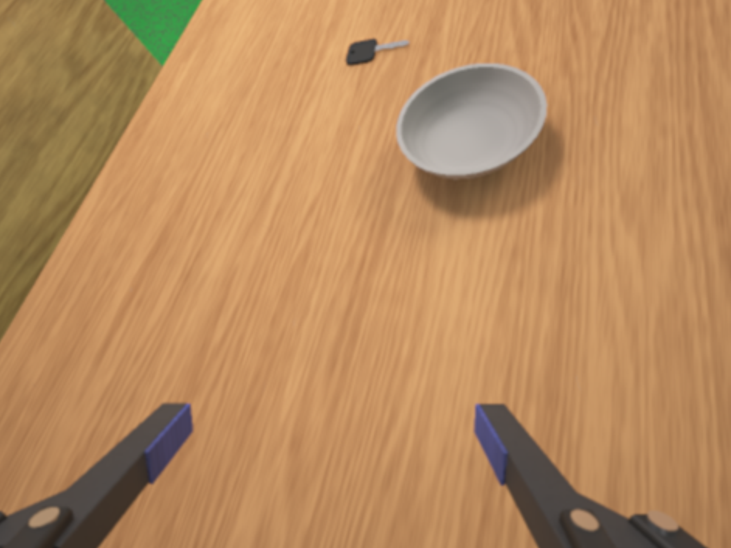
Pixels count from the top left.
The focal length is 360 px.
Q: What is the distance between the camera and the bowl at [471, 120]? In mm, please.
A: 238 millimetres
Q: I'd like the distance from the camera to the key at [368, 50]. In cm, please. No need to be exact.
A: 30 centimetres
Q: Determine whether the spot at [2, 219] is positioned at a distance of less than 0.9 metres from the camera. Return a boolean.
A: true
